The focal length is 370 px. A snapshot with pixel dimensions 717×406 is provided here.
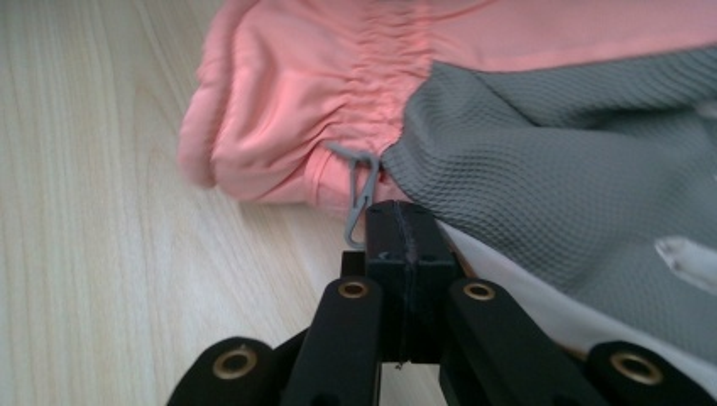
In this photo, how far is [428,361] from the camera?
7.7cm

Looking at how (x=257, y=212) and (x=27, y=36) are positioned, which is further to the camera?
(x=27, y=36)

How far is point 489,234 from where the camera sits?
9.1cm

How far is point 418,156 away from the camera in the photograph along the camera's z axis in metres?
0.096

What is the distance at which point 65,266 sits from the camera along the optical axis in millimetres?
135

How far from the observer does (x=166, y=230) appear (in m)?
0.137

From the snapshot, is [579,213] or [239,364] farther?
[579,213]

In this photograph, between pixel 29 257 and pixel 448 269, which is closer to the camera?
pixel 448 269

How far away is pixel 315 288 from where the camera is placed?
0.122 metres

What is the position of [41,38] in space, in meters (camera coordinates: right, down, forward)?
(-0.171, -0.089, 0.198)

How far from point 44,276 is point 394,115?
0.139 m

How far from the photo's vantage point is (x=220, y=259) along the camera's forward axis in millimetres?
130

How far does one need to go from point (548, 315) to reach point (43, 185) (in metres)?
0.192

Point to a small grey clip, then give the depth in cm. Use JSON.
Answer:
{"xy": [362, 192], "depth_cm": 10.0}

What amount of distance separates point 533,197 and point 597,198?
0.051 ft

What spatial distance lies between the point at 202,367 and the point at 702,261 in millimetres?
110

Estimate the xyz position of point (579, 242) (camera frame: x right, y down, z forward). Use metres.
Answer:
(0.052, 0.009, 0.086)

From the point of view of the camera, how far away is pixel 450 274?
0.238ft

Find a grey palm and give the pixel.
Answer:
(540,134)
